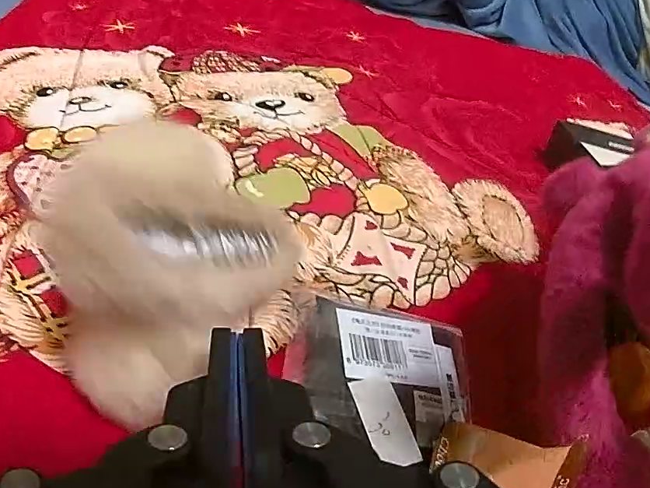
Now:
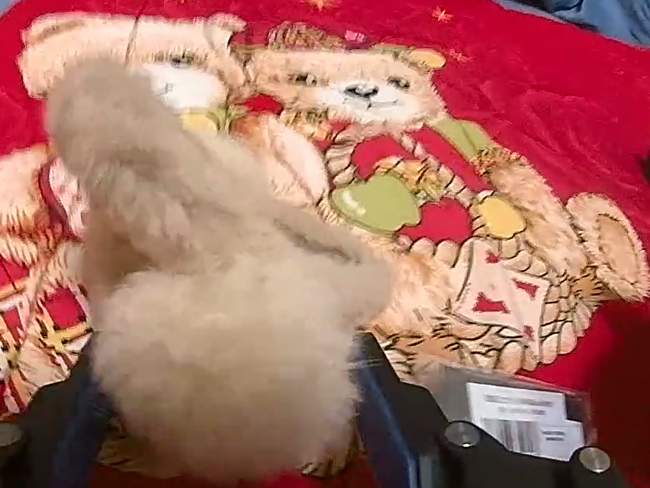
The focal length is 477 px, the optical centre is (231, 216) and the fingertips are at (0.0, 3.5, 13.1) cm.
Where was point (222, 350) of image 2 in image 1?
[133, 284]
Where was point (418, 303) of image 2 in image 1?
[302, 258]
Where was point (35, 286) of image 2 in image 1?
[6, 249]
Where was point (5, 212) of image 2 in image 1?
out of view
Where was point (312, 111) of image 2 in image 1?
[225, 121]
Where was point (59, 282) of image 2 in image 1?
[24, 247]
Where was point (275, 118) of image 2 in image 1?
[194, 127]
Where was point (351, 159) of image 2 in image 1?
[255, 157]
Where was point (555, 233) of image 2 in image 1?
[438, 211]
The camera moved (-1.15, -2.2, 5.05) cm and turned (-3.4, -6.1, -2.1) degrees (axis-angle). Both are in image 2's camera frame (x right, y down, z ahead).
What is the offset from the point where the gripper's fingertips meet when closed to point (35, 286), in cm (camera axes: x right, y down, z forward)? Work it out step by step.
In image 1: (6, 249)
Lens distortion: noticeable, but triangulation still works here
Corrected for the turn = (6, 249) rotated by (3.4, 6.1, 2.1) degrees = (65, 213)
Disparity in y = 213 - 286 = -73 px
Pixels from centre = 213 - 216 = -3 px
Depth = (focal length * move down - pixels from centre * move ahead) / disparity = (477 * (-2.2) - (-3) * 5.05) / (-73) = (-1049.4 - (-15.15)) / (-73) = -1034.25 / (-73) = 14.2 cm
Right of the camera ~ -6.2 cm
Down from the camera ~ 2.2 cm
From the fingertips = (right, down, depth) - fingertips = (-6.2, 2.2, 14.2) - (0.0, 3.5, 13.1) = (-6.2, -1.3, 1.1) cm
Between the fingers? no
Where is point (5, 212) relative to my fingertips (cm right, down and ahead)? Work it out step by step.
In image 1: out of view, so can't triangulate
Depth by eye ~ 16.0 cm
Right of the camera ~ -8.2 cm
Down from the camera ~ -0.1 cm
From the fingertips = (right, down, depth) - fingertips = (-8.2, -0.1, 16.0) - (0.0, 3.5, 13.1) = (-8.2, -3.6, 2.9) cm
Between the fingers? no
